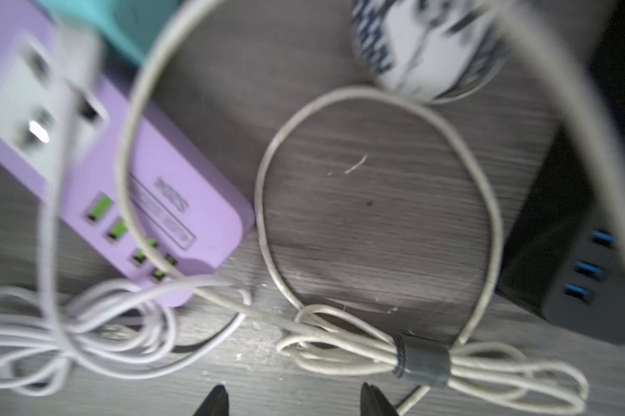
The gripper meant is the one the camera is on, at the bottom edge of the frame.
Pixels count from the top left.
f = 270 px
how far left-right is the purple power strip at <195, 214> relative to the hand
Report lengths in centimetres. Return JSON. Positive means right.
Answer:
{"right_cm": -3.9}
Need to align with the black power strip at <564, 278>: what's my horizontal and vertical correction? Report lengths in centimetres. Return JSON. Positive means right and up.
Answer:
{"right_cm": 10.4, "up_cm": 2.8}
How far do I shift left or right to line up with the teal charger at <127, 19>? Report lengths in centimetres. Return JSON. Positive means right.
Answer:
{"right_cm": -5.6}
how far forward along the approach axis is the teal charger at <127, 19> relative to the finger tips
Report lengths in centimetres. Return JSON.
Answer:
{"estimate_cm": 4.6}
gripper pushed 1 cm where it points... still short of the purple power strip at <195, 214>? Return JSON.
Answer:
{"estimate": true}
